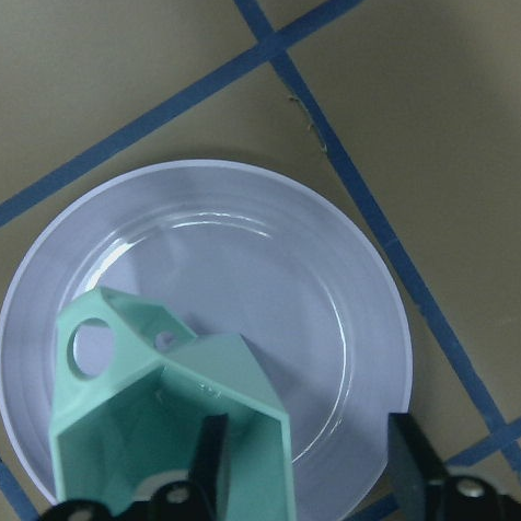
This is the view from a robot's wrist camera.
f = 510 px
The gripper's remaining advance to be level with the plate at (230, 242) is 10.7cm.
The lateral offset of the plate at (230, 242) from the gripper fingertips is 3.3cm to the left.
